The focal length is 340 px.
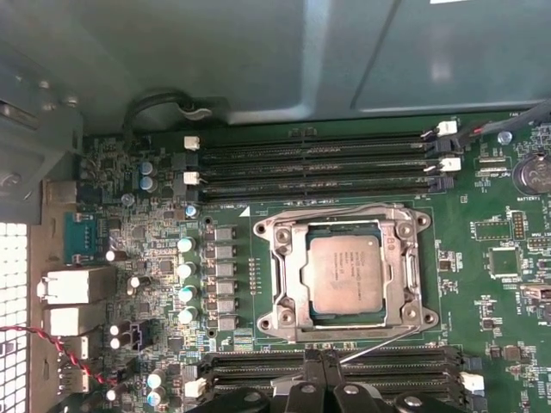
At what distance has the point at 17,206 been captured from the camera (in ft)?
0.549

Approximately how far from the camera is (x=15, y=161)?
5.56 inches

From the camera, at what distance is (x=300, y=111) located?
0.197 meters

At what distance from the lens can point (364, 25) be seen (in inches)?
4.63

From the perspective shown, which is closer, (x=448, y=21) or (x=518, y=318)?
(x=448, y=21)

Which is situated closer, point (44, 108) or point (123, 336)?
point (44, 108)

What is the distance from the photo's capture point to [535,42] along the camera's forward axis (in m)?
0.132

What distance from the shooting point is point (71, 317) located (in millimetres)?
179

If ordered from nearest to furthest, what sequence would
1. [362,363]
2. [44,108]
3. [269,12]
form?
[269,12] < [44,108] < [362,363]

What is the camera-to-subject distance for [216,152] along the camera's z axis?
0.676 feet

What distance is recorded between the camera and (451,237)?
197 mm

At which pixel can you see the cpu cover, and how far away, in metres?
(288, 233), 0.195 metres

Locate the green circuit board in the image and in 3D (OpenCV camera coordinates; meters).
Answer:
(482, 285), at (0.118, 0.043, 0.194)

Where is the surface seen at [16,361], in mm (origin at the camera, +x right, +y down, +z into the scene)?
(-125, 73, 164)

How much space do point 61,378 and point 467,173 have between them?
25.8 centimetres

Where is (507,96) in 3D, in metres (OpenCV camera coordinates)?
(0.127, -0.062, 0.186)

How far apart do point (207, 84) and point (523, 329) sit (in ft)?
0.708

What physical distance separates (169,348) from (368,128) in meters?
0.176

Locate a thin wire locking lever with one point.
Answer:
(379,345)

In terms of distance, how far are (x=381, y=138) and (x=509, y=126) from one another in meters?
0.063
